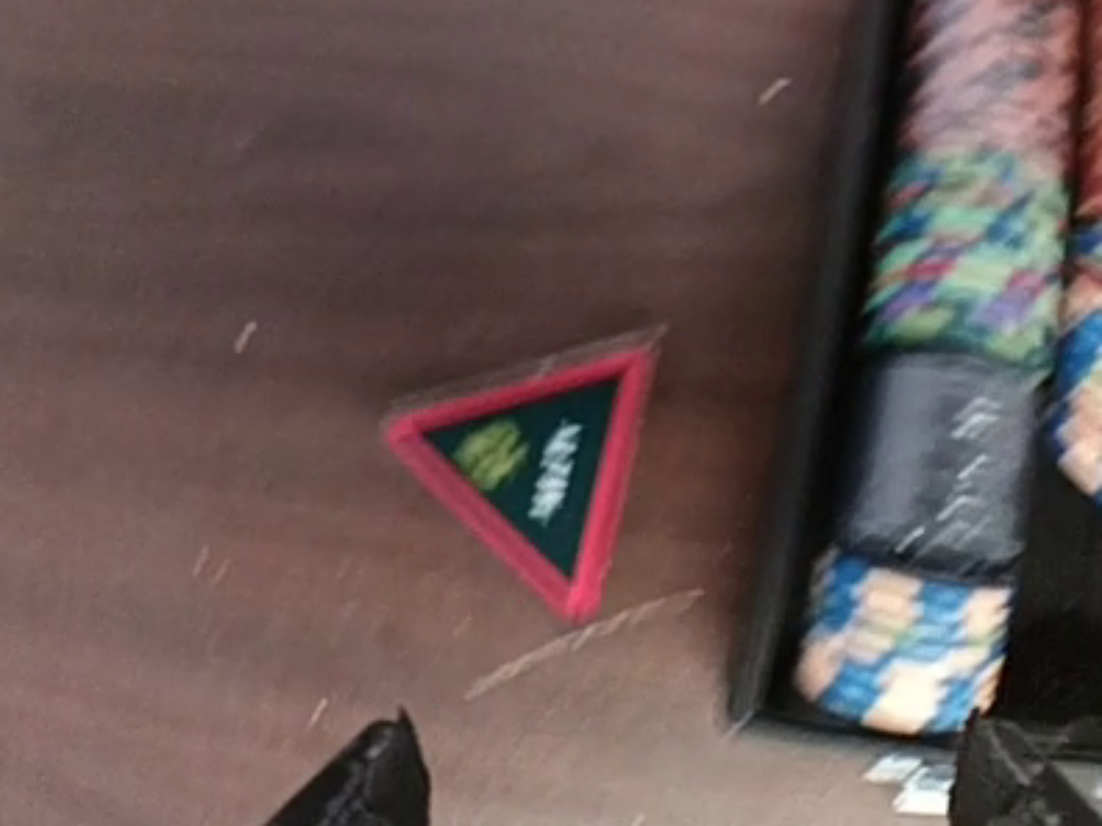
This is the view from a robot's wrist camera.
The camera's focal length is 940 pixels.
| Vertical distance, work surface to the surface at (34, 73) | 0 centimetres |
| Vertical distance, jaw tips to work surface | 11 centimetres |
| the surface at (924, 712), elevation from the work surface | 4 centimetres |
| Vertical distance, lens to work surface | 21 centimetres |
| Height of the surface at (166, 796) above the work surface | 0 centimetres |
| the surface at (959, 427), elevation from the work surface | 4 centimetres |
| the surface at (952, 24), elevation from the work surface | 4 centimetres |
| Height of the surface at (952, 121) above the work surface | 4 centimetres |
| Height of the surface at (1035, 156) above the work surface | 4 centimetres |
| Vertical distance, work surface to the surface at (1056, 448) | 3 centimetres |
